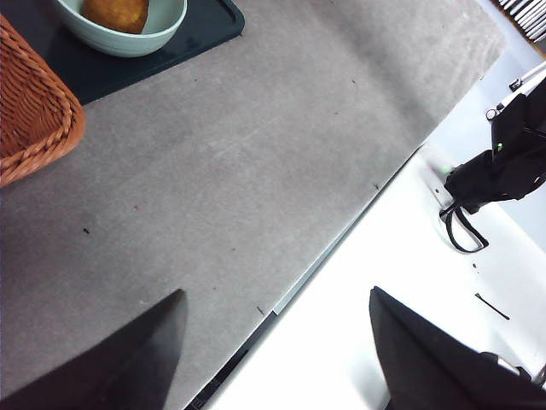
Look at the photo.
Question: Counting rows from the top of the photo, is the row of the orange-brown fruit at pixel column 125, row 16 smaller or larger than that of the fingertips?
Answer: The row number is smaller for the orange-brown fruit at pixel column 125, row 16.

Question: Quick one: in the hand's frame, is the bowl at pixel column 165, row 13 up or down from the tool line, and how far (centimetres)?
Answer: In the gripper's frame, the vertical correction needed to align with the bowl at pixel column 165, row 13 is 11.5 centimetres up.

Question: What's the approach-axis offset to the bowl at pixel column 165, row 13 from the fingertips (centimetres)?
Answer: Estimated 32.6 centimetres.

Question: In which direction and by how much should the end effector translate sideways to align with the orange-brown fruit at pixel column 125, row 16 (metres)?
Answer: It's 0.141 metres left.

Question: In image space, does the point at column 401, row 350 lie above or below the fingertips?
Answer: In the 2D image, the point at column 401, row 350 is below the fingertips.

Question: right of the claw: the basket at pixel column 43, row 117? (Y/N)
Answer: N

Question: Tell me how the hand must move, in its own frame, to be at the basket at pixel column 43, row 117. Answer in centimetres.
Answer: It's 17.4 centimetres left, 3.2 centimetres up and 18.4 centimetres forward in the gripper's frame.

